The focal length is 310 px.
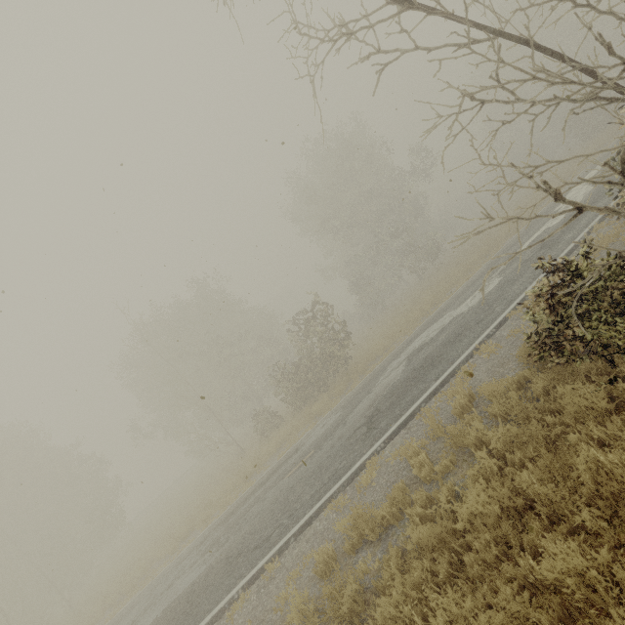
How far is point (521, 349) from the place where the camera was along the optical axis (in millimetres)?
6902

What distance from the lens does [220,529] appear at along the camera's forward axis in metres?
12.3

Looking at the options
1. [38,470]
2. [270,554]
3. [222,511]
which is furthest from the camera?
[38,470]

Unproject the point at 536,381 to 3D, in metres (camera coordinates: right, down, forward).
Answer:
(4.06, 1.25, 5.67)

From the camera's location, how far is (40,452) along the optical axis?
26344 millimetres

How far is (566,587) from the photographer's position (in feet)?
9.98

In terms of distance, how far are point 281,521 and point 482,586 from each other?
6.34 m

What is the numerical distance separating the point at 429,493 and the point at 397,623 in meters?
2.18

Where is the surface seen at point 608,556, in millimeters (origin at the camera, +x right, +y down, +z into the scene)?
(2766, 2274, 2916)

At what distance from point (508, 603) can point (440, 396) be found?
216 inches

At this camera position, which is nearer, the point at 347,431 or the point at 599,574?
the point at 599,574

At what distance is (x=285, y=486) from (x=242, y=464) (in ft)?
36.0

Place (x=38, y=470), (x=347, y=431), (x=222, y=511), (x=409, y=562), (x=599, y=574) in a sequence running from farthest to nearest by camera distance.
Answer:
(x=38, y=470) → (x=222, y=511) → (x=347, y=431) → (x=409, y=562) → (x=599, y=574)

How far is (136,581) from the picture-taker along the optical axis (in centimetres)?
1533

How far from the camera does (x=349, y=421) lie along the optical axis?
11.9 meters

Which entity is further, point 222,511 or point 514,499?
point 222,511

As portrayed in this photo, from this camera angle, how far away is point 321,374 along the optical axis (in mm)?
21781

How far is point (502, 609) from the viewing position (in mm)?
3598

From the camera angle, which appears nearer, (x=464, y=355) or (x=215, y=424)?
(x=464, y=355)

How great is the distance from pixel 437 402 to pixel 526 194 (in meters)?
31.9

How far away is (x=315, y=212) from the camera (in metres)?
34.3
